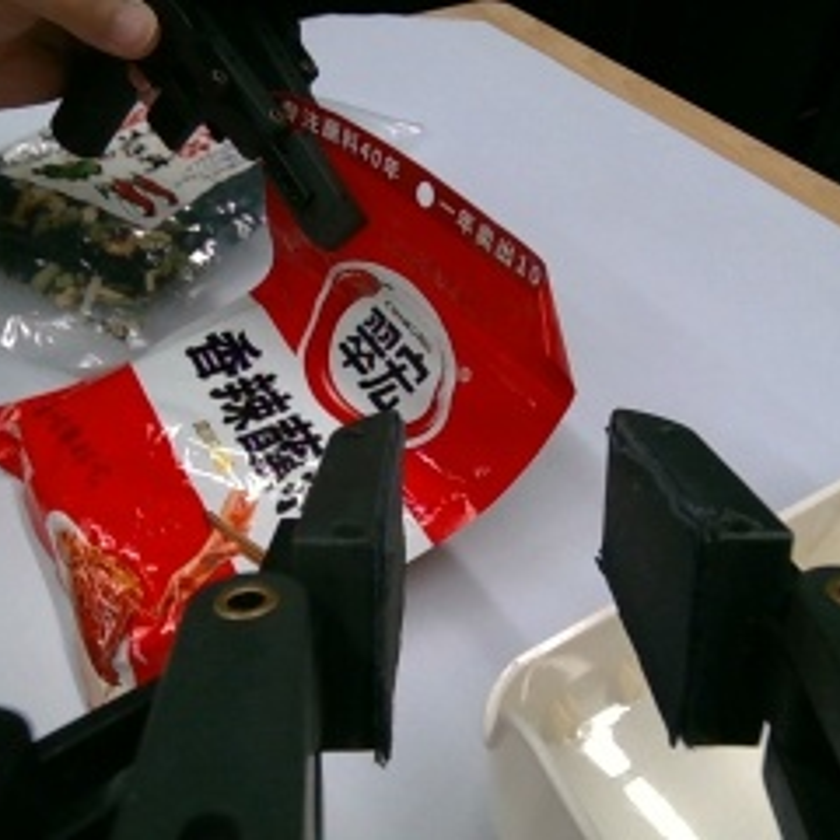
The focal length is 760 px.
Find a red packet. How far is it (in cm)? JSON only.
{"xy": [159, 456], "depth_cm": 27.8}
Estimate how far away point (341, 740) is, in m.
0.075
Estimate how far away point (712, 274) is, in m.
0.398
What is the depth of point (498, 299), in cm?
24.2
